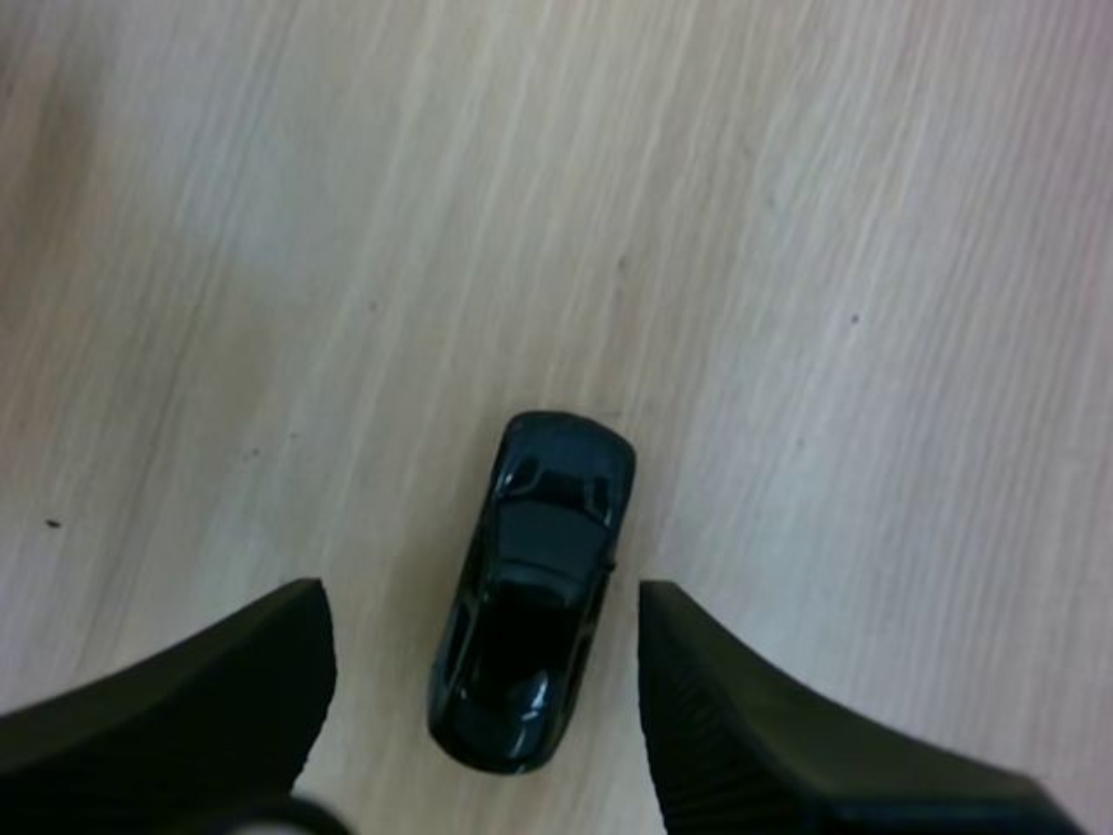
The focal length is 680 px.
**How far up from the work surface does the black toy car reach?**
0.020 m

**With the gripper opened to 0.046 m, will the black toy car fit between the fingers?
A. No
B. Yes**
B

